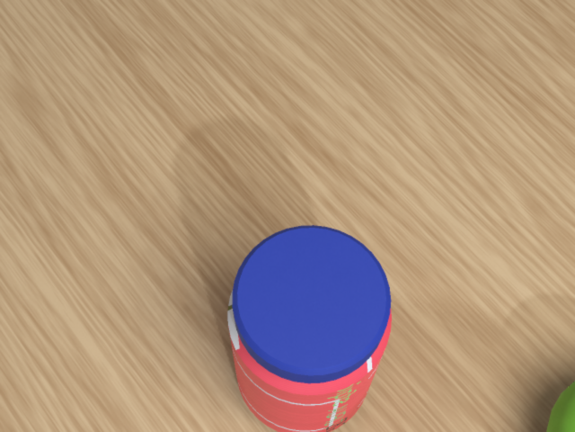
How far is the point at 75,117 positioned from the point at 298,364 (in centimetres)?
22.9

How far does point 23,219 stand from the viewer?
1.390ft

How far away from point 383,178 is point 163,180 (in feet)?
0.382

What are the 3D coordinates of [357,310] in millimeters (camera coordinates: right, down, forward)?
(25, 34, 295)

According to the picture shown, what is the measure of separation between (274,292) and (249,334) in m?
0.018

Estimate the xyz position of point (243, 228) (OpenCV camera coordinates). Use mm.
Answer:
(-23, 6, 423)

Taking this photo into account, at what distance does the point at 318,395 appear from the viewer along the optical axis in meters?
0.302

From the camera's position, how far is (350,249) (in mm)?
305

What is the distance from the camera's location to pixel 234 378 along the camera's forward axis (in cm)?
38.9

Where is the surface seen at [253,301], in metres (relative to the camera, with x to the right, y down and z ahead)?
(-0.012, 0.031, 0.296)

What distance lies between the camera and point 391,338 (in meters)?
0.398

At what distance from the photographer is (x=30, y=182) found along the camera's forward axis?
17.05 inches

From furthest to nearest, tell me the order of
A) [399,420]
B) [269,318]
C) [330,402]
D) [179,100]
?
[179,100]
[399,420]
[330,402]
[269,318]

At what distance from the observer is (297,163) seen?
440 mm

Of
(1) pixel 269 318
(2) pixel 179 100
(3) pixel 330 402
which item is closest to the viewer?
(1) pixel 269 318

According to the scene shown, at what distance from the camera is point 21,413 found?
0.380 metres

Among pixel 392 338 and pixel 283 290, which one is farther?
pixel 392 338

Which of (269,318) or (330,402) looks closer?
(269,318)

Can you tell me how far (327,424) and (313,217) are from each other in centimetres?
11.4

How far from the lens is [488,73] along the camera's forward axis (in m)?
0.467

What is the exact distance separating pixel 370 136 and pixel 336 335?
0.594ft

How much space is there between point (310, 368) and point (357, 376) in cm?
2.6
